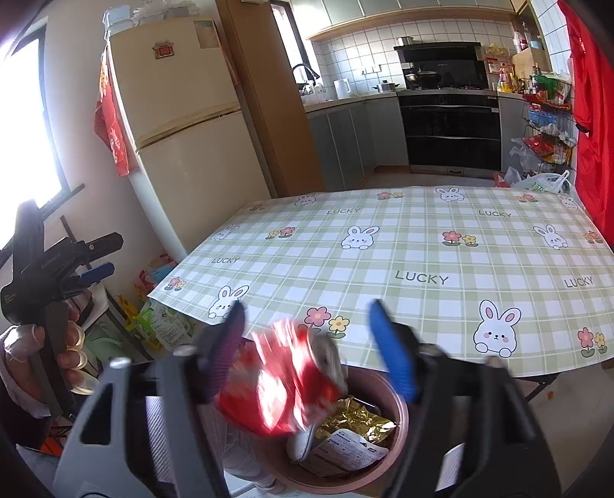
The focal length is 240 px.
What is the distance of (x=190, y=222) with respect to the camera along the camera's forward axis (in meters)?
0.78

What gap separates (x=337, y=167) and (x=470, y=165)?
49.33 inches

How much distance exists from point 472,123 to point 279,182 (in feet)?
5.62

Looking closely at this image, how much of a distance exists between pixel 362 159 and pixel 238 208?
1350mm

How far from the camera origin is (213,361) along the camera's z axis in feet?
0.23

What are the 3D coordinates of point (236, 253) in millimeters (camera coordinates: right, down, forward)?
(-190, 21, 612)

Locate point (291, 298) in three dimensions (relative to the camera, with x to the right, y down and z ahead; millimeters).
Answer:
(-28, 95, 415)

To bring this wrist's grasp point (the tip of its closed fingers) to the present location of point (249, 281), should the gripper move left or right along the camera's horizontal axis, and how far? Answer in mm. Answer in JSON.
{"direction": "left", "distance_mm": 126}

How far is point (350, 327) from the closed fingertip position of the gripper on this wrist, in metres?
0.23

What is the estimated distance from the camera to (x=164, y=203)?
2.279 feet

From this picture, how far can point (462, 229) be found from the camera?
43.6cm

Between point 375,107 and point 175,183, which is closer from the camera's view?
point 175,183

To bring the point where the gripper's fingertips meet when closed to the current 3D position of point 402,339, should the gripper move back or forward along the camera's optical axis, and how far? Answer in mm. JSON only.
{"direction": "back", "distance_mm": 48}

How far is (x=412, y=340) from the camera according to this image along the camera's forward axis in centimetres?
8.0

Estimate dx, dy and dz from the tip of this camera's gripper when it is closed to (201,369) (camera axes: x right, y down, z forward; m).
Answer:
(-0.036, 0.004, -0.065)

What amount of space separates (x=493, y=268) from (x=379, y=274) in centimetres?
21.8

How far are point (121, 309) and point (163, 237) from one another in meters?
0.50

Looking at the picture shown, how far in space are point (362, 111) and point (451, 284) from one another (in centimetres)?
196.7

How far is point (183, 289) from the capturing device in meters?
0.54

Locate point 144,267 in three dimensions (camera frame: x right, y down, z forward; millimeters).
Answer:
(-983, 130, 1172)

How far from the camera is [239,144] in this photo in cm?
88.5

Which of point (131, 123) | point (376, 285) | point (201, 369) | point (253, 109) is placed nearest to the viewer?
point (201, 369)

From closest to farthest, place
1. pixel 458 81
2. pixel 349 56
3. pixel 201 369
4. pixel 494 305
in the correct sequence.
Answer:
pixel 201 369 → pixel 494 305 → pixel 458 81 → pixel 349 56

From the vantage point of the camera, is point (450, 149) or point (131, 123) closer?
point (131, 123)

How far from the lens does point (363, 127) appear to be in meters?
1.86

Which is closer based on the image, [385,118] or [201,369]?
[201,369]

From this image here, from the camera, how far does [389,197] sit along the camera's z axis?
0.65 m
